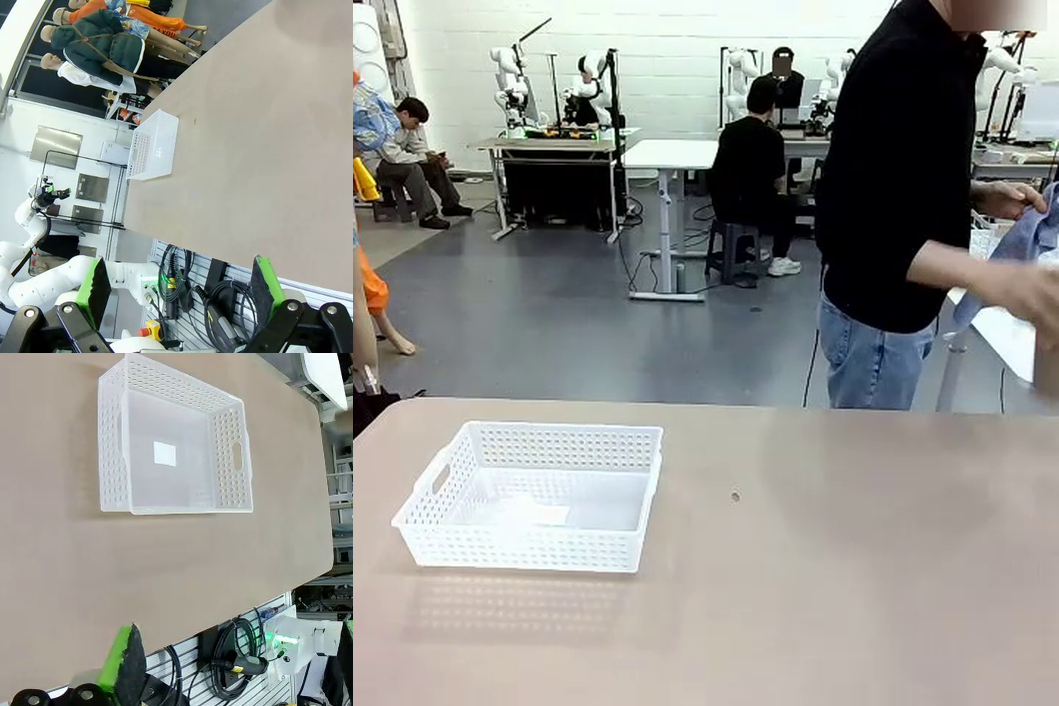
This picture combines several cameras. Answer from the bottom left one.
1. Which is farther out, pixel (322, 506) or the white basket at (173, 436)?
Pixel (322, 506).
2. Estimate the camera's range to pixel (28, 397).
40.1 centimetres.
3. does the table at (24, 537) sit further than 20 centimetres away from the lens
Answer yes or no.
Yes.
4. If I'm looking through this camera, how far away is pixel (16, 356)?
38.6 centimetres.
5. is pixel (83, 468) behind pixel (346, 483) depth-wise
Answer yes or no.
No.
